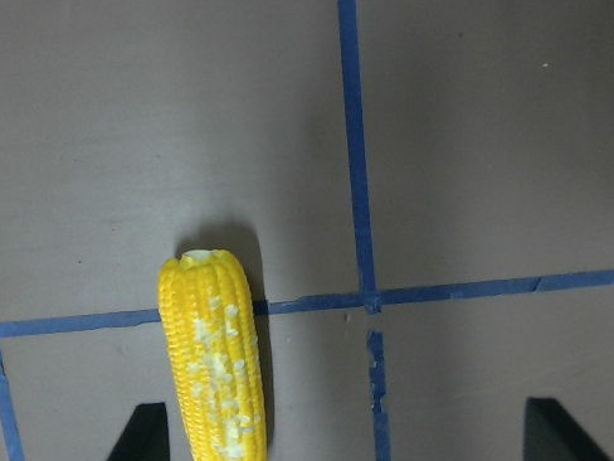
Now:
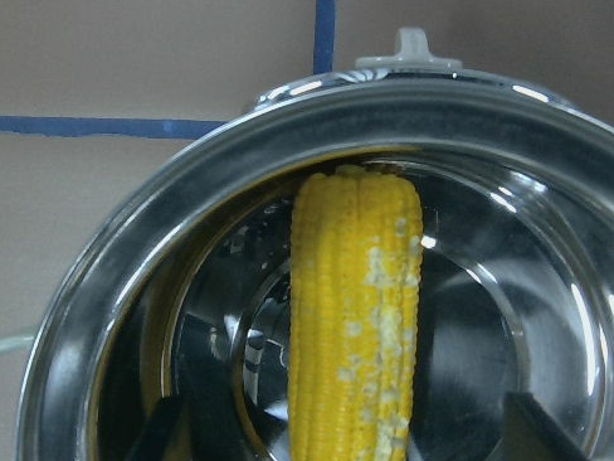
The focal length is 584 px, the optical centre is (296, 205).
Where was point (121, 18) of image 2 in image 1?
out of view
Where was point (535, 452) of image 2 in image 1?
on the gripper
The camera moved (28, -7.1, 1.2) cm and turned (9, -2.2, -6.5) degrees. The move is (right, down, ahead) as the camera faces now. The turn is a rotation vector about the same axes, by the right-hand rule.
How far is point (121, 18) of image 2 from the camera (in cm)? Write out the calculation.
Match in image 1: out of view, so can't triangulate
Estimated depth ≈ 29.9 cm
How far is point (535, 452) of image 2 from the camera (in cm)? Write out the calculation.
Match in image 1: it moves with the camera, so can't triangulate
Estimated depth ≈ 12.7 cm
